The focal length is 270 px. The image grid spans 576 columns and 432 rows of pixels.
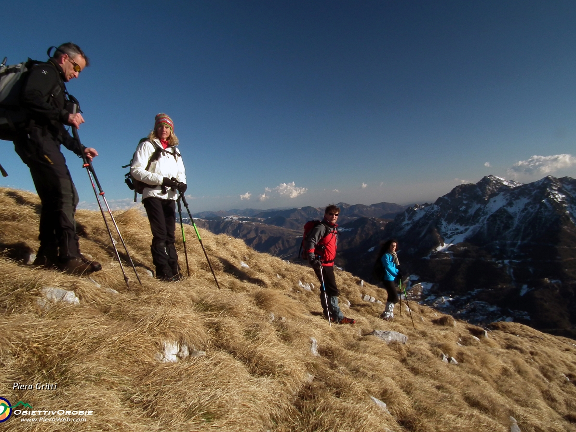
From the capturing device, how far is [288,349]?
4.57 metres

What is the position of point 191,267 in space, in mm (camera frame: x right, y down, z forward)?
(-3069, 1655, 8485)

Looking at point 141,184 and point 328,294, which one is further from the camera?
point 328,294

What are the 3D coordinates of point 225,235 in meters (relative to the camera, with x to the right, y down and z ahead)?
(-3.43, 1.07, 14.68)

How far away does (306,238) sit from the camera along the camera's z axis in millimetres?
8441

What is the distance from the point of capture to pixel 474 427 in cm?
465

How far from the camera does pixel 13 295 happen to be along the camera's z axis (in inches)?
137

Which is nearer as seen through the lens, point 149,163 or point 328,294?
point 149,163

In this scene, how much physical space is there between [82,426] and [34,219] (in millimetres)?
7312

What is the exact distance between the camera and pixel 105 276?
5226mm

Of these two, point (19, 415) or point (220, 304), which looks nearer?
point (19, 415)

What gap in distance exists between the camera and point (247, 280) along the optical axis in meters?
9.91

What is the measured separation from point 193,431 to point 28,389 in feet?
5.06

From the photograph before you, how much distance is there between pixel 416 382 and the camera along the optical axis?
5592 mm

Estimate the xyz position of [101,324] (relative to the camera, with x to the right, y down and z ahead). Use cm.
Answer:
(-242, 141, 346)

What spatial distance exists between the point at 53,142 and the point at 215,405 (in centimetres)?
484

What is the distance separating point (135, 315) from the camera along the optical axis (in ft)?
12.7

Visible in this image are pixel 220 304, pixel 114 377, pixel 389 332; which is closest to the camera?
pixel 114 377

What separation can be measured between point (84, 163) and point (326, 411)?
5.78 meters

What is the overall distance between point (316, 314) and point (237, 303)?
3.95m

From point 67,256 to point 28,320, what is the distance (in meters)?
1.86

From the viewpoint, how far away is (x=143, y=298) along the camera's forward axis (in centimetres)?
446

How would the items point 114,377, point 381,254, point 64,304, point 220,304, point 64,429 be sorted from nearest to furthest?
point 64,429 → point 114,377 → point 64,304 → point 220,304 → point 381,254
